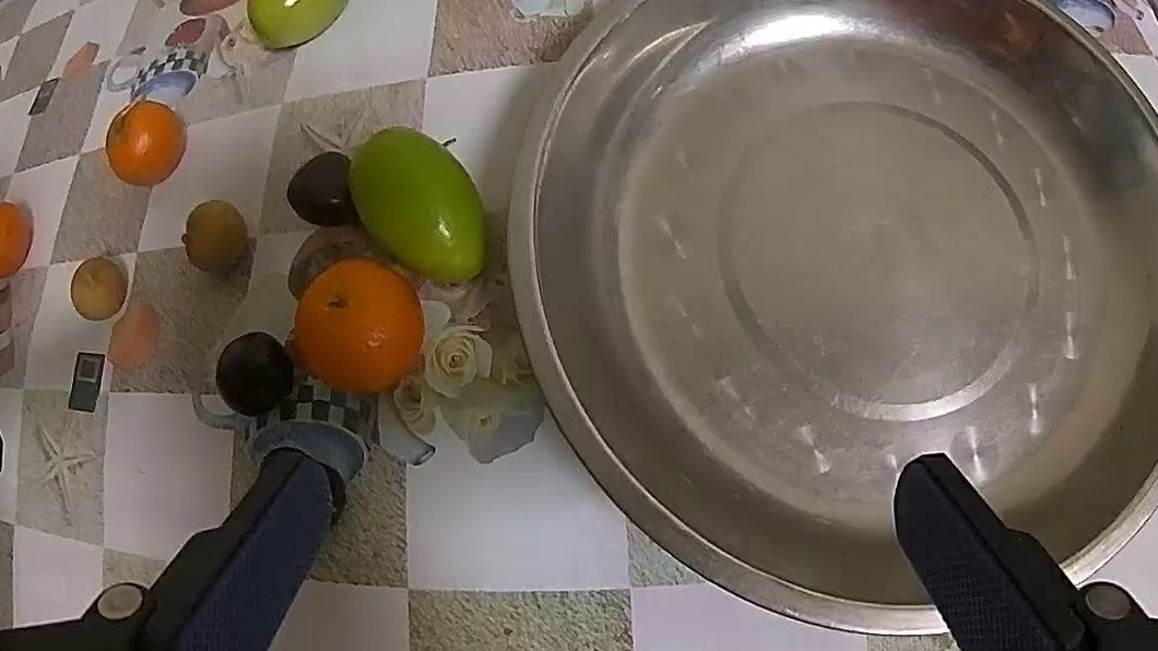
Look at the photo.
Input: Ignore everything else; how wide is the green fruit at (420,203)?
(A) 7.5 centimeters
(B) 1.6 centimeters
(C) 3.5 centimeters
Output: C
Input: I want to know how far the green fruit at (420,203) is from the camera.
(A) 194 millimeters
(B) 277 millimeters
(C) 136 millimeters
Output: A
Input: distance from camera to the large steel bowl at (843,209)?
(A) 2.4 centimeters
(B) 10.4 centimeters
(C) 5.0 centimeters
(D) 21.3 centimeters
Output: D
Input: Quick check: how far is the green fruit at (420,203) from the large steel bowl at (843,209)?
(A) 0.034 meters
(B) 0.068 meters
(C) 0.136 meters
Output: C
